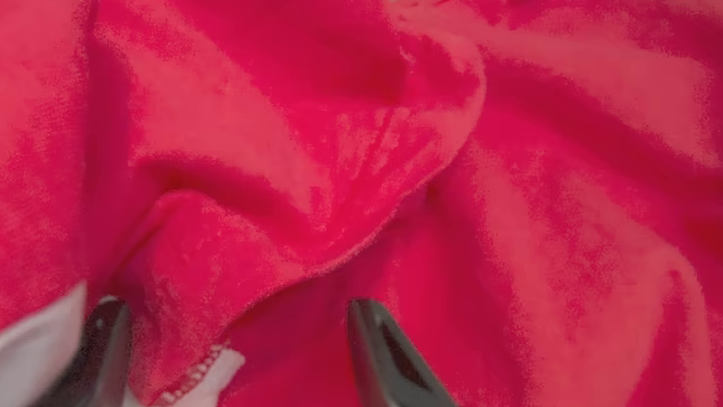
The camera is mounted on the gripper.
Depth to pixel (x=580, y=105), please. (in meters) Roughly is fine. 0.15 meters
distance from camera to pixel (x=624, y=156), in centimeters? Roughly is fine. 15 centimeters
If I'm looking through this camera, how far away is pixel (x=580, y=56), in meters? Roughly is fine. 0.16 meters
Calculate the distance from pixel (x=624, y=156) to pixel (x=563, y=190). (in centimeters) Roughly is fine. 2 centimeters
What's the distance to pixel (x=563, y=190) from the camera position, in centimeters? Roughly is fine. 14 centimeters
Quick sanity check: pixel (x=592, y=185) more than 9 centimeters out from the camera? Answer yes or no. yes
